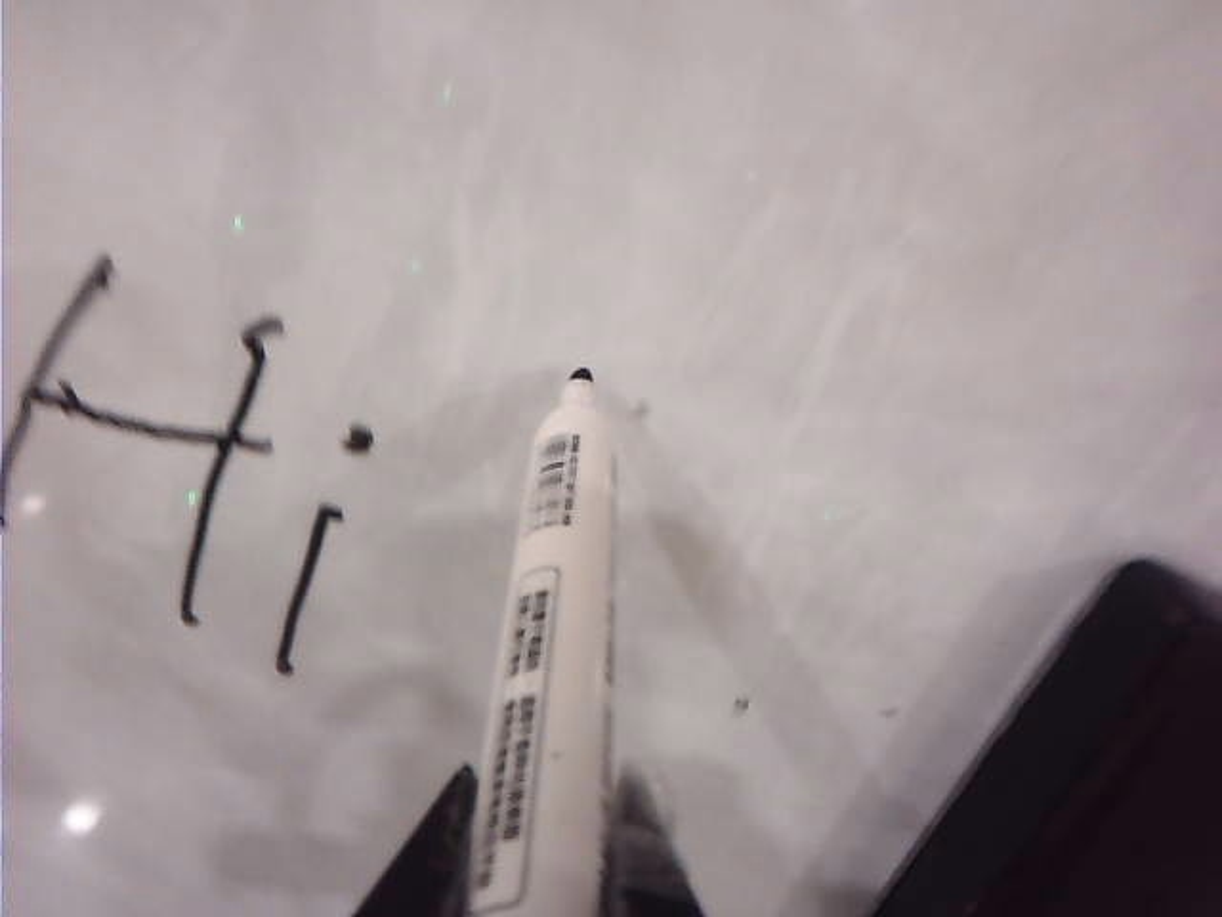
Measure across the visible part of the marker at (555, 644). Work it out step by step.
True span ≈ 1.4 cm
Endpoints: (501, 638), (609, 650)
Span in pixels = √((609 - 501)² + (650 - 638)²) = 109 px
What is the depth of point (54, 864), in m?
0.247
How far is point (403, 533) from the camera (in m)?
0.196
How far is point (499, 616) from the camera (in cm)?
19.8
